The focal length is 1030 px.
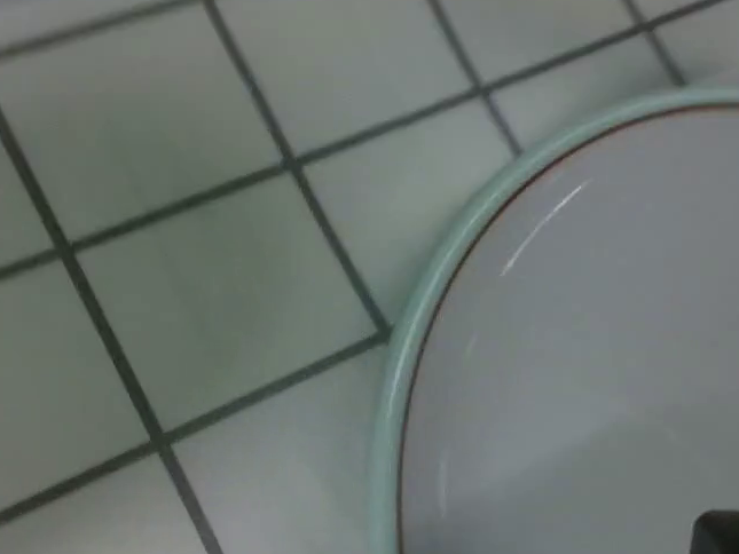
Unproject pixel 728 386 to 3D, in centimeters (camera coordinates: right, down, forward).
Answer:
(7.9, 2.4, 22.7)

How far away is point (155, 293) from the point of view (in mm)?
203

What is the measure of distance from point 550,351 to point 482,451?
0.027 meters

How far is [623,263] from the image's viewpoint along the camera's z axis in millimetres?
223

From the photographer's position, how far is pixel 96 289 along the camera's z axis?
0.655 feet

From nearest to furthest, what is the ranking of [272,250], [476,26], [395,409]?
[395,409] < [272,250] < [476,26]

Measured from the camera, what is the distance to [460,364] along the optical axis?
200 mm

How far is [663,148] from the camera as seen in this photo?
0.747ft

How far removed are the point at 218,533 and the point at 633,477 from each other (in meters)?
0.086

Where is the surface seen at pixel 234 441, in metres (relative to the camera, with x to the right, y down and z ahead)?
(-0.026, 0.031, 0.197)

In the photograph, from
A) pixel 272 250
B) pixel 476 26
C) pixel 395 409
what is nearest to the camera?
pixel 395 409

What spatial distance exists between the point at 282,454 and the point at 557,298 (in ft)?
0.215

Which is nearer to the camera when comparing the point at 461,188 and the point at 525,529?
the point at 525,529

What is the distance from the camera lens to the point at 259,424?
0.199 metres

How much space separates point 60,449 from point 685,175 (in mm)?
143

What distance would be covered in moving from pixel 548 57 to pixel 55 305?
0.420 ft

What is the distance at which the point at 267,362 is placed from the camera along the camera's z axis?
204mm

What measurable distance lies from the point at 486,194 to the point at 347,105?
1.51 inches

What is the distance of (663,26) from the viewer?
26.1 centimetres

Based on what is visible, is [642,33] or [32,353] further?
[642,33]

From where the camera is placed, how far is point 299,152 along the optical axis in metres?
0.222

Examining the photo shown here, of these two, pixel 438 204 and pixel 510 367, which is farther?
pixel 438 204

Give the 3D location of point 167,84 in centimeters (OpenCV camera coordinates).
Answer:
(-4.2, -4.0, 21.9)
